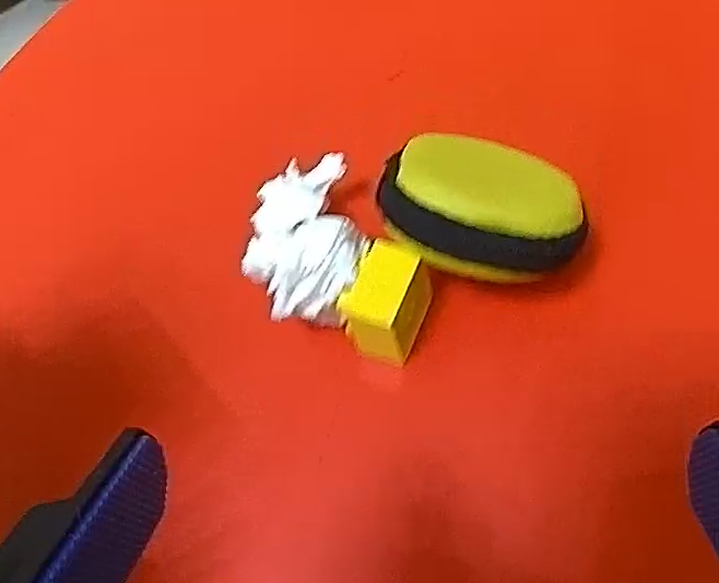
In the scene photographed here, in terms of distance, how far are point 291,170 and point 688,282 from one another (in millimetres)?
168

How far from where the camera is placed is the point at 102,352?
0.927ft

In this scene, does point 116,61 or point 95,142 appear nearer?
point 95,142

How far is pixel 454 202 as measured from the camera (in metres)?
0.22

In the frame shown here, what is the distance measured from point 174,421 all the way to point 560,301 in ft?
0.52

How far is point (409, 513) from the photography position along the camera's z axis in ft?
0.73

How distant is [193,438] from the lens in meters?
0.25

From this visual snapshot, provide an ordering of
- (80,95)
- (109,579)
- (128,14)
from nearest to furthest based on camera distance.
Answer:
1. (109,579)
2. (80,95)
3. (128,14)

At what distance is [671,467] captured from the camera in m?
0.21

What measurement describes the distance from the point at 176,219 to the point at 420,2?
191mm

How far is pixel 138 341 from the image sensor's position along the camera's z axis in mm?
282

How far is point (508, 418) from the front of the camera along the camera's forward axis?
0.23 m

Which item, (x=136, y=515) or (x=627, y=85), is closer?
(x=136, y=515)

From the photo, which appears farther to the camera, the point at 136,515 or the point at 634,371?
the point at 634,371

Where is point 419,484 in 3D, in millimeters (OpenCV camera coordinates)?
(20, 67, 226)

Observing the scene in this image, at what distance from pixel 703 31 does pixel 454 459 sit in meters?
0.27

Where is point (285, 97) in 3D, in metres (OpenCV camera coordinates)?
(-0.040, -0.102, 0.347)

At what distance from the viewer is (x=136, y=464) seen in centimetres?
10.4

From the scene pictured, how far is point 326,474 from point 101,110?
0.27 metres

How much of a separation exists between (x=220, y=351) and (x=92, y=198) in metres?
0.13

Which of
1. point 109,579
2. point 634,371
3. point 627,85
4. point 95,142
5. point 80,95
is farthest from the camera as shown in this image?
point 80,95

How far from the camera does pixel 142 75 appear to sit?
15.20 inches

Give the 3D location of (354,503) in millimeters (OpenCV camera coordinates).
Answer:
(-3, 74, 227)
